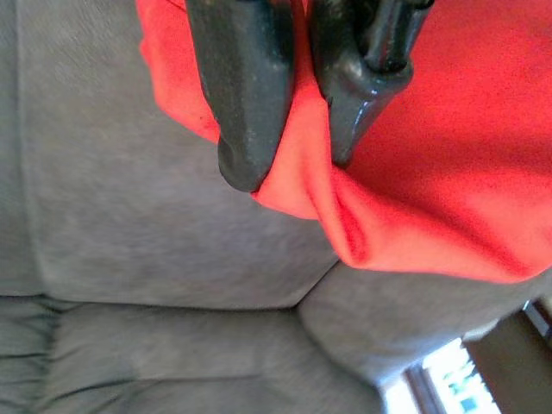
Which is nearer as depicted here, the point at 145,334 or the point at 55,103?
the point at 55,103

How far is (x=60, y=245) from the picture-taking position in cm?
47.1

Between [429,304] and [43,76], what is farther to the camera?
[429,304]

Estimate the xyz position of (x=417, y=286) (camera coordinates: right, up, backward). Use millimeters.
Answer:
(206, -121, -504)

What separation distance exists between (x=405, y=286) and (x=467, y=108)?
455mm

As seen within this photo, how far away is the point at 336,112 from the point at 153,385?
646 millimetres

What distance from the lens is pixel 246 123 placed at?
0.06 meters

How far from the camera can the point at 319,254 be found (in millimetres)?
564

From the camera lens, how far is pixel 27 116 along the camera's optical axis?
1.139 feet

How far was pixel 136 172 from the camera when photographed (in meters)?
0.39

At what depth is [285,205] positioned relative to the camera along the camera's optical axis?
7.8cm

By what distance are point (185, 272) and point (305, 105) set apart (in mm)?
515

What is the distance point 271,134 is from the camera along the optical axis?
63 mm

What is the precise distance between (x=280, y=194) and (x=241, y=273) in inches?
19.85

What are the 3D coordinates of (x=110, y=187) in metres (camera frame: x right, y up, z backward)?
(-0.198, 0.021, -0.401)

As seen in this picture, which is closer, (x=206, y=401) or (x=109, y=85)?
(x=109, y=85)

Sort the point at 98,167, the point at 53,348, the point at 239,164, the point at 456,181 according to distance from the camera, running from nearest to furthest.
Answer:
the point at 239,164 → the point at 456,181 → the point at 98,167 → the point at 53,348

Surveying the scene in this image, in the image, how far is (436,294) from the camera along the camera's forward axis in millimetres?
497

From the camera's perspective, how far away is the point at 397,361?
0.66 m

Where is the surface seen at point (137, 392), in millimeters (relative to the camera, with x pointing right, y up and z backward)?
(-235, -312, -566)

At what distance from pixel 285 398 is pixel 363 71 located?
0.68 m

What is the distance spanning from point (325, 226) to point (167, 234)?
426 mm

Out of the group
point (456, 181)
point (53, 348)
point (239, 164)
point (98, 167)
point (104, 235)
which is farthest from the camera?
point (53, 348)
